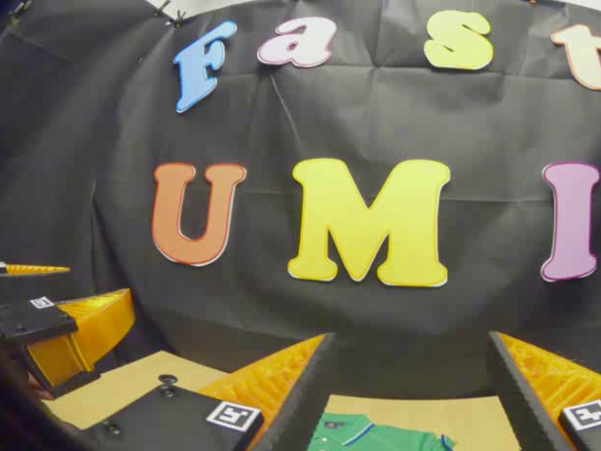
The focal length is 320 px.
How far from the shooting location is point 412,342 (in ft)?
2.033

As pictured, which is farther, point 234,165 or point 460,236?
point 234,165

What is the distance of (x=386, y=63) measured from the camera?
0.711 metres

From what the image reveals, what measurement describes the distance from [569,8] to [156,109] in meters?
1.506

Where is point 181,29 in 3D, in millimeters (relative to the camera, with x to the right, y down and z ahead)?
(-575, -829, 959)

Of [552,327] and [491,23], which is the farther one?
[491,23]

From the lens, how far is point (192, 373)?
0.760 m

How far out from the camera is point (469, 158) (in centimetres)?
61.8

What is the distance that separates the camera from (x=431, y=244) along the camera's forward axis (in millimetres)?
622

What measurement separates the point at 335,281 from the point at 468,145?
1.548 ft

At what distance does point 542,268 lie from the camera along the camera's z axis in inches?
20.84

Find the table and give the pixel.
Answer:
[487, 449]

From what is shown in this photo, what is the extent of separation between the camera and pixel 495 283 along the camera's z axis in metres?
0.565

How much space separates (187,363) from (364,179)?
787 millimetres

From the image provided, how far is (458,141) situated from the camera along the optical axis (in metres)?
0.632

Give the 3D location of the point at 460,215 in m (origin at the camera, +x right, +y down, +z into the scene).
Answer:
(0.342, -0.021, 0.610)

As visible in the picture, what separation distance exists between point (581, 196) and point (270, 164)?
76.8cm
